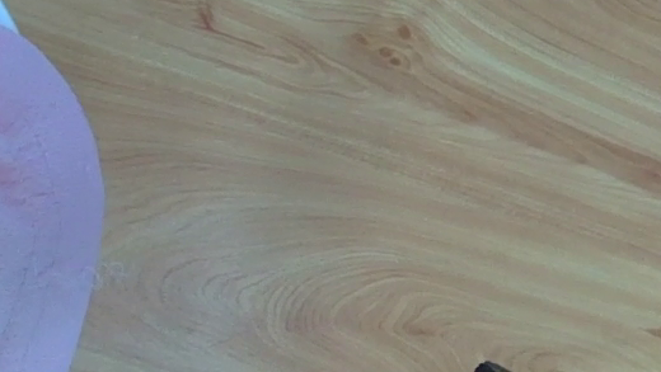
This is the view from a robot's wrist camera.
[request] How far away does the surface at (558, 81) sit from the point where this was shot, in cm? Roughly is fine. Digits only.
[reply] 36
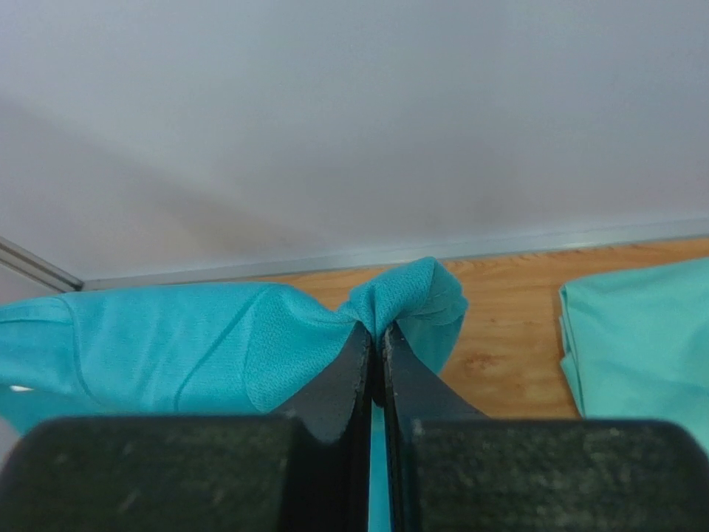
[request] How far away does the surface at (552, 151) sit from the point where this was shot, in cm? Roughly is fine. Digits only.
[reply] 51
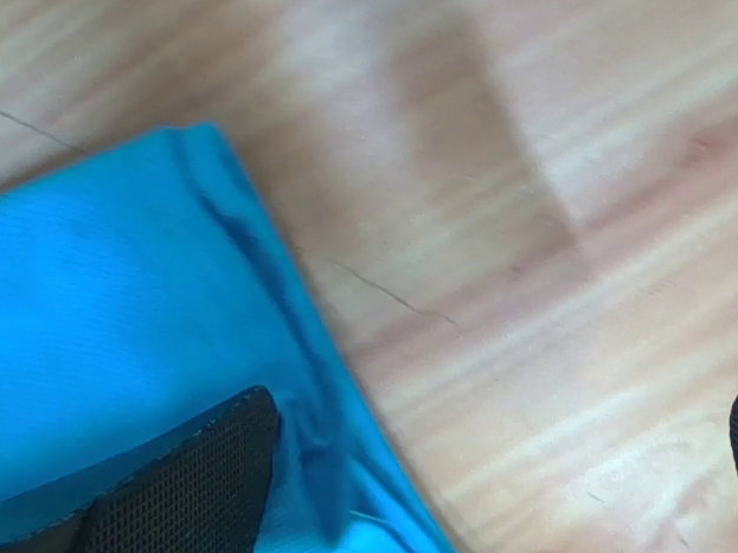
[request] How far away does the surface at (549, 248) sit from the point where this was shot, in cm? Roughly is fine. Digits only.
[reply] 18
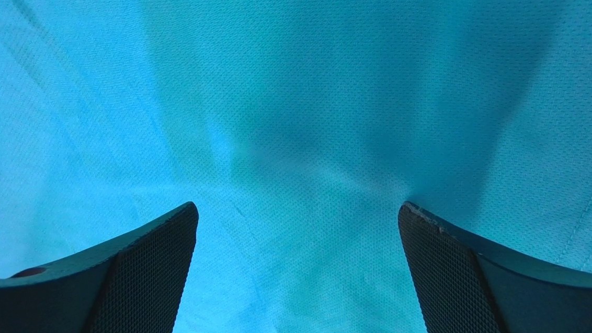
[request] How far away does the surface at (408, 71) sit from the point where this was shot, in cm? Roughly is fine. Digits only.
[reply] 13
